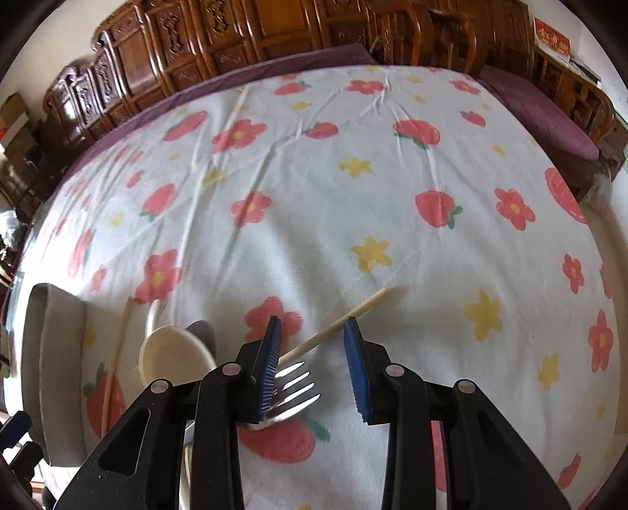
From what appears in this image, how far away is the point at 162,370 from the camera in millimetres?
118

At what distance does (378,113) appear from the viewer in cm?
22.0

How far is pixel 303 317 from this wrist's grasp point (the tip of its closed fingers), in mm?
14

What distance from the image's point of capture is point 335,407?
0.115 meters

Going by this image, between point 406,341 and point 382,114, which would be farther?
point 382,114

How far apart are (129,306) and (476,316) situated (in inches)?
10.41

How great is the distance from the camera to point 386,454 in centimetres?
9.8

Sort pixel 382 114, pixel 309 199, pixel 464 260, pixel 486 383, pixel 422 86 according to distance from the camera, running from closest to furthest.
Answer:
pixel 486 383, pixel 464 260, pixel 309 199, pixel 382 114, pixel 422 86

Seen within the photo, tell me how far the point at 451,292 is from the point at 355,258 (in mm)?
65

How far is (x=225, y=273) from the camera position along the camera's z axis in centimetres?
16.2

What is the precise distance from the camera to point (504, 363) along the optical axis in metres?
0.104

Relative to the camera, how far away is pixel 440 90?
239 millimetres

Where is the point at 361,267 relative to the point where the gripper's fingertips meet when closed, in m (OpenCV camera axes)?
(0.029, -0.035, 0.019)

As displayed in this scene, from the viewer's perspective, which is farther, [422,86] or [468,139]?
[422,86]

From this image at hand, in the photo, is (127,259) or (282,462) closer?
(282,462)

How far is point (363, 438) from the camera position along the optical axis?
4.11 inches

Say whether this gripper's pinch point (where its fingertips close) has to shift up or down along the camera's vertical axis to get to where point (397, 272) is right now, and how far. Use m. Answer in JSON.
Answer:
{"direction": "up", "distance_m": 0.032}

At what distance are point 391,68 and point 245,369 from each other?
441mm

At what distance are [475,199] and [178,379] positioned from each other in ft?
0.808

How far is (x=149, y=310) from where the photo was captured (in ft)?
0.523

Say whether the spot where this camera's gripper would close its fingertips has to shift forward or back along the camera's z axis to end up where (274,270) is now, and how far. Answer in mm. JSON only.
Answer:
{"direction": "forward", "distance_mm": 27}

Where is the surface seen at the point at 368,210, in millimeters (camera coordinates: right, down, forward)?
(40, -39, 165)

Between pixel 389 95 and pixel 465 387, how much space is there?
31.2 centimetres

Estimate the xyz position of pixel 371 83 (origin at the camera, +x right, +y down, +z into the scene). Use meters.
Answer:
(0.082, -0.253, 0.260)

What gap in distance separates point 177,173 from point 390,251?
0.241m

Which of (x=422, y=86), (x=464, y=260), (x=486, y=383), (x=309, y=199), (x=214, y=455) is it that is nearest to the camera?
(x=214, y=455)

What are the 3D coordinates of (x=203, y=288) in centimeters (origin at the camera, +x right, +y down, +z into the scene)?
(-7.7, 1.7, 15.9)
